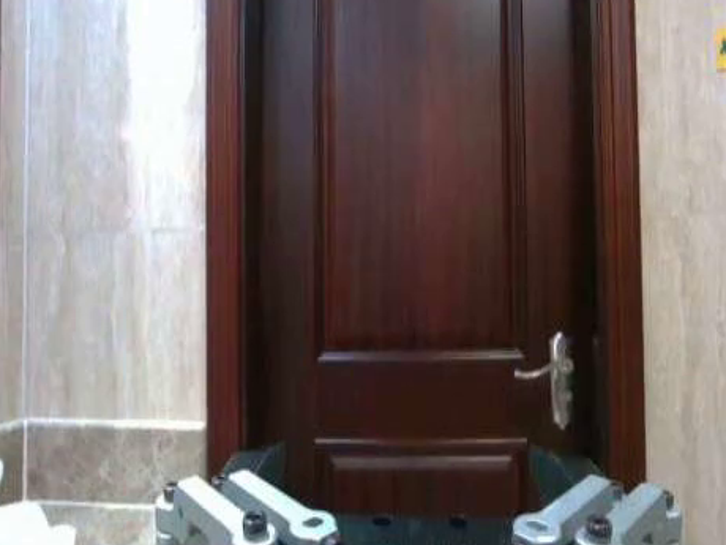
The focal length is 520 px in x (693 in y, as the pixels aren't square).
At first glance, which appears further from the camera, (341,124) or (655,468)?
(341,124)

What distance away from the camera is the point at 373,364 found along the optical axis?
110.1 centimetres

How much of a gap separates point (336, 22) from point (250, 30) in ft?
0.62

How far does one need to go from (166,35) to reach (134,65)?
8.0 centimetres

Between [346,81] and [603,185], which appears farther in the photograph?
[346,81]

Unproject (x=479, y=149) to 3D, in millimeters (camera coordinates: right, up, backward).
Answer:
(248, 197, -1099)

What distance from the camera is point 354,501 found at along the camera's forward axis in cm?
109.0

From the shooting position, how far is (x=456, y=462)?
3.528ft

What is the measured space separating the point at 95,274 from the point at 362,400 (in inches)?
22.82

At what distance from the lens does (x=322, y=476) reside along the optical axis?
1098 millimetres

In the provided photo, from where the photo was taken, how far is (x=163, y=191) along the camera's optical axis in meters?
1.07

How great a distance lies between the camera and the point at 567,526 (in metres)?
0.13

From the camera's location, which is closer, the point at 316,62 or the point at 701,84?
the point at 701,84

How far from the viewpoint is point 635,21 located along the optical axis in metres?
0.96

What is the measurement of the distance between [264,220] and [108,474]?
49.1cm

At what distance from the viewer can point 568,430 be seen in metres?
1.05

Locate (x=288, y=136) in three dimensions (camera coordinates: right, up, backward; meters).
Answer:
(-0.163, 0.222, -1.140)

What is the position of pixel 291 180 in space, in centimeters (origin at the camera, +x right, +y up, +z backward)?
(-15.6, 14.9, -113.5)

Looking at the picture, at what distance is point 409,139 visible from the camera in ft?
3.65

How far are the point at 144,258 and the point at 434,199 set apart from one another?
605 millimetres

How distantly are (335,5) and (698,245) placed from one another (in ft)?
2.71
